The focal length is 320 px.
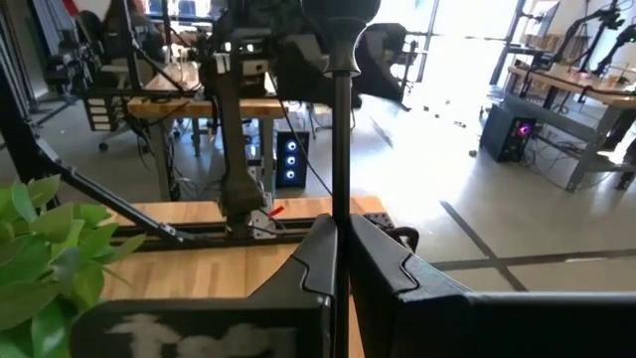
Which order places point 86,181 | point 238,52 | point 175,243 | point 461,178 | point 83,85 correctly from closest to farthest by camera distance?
point 238,52
point 86,181
point 175,243
point 83,85
point 461,178

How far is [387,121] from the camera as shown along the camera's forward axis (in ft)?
13.738

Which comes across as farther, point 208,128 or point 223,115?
point 208,128

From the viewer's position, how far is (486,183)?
9.500ft

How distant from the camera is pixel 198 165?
8.868ft

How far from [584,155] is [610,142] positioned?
0.262 metres

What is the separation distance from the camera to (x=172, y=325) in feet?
0.108

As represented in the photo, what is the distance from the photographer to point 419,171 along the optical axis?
301.2cm

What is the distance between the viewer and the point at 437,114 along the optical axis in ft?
14.949

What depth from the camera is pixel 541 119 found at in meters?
3.057

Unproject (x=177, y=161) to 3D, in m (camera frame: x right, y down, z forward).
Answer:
(-1.183, -0.121, 2.740)

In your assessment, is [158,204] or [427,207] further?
[427,207]

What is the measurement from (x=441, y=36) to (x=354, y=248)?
5519mm

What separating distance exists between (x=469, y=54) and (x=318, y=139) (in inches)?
114.53

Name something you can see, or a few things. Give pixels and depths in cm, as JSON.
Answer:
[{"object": "black candle stick holder", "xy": [339, 129], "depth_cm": 10.2}]

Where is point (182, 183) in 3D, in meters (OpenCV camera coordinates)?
(-0.820, 0.047, 1.969)

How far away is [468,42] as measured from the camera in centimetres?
465.2

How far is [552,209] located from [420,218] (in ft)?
3.834
